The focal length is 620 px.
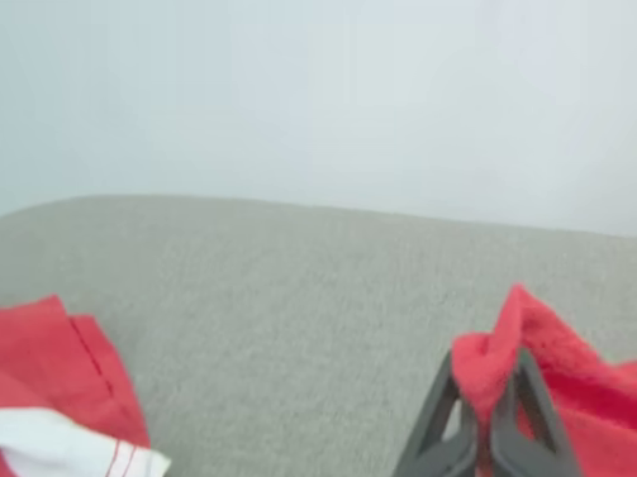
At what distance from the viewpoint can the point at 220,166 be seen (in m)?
0.597

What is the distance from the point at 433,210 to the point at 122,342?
339 millimetres

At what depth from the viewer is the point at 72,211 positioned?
463mm

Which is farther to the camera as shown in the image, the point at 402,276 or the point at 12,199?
the point at 12,199

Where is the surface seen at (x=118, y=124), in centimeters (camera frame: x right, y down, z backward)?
(-16.5, -9.4, -60.5)

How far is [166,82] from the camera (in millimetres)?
581

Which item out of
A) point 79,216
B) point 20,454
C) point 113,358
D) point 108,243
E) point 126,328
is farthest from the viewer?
point 79,216

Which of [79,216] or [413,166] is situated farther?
[413,166]

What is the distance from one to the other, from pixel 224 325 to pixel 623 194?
1.273 ft

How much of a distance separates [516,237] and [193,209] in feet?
0.690

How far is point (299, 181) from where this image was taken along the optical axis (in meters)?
0.584

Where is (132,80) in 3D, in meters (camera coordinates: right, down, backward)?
(-0.147, -0.127, -0.586)

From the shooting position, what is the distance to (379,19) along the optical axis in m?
0.519

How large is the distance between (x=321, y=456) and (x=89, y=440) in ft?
0.232

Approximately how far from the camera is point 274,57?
21.66 inches

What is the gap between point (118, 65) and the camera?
584mm

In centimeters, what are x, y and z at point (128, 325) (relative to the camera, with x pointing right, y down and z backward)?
(-8.2, 4.0, -29.9)

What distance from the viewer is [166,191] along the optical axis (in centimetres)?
61.9

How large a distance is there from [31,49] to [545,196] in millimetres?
445

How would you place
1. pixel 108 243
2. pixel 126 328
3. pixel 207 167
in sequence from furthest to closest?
pixel 207 167, pixel 108 243, pixel 126 328

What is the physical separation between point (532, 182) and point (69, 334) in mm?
395

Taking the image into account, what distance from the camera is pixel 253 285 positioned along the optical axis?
1.065ft

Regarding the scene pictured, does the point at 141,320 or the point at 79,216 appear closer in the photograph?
the point at 141,320
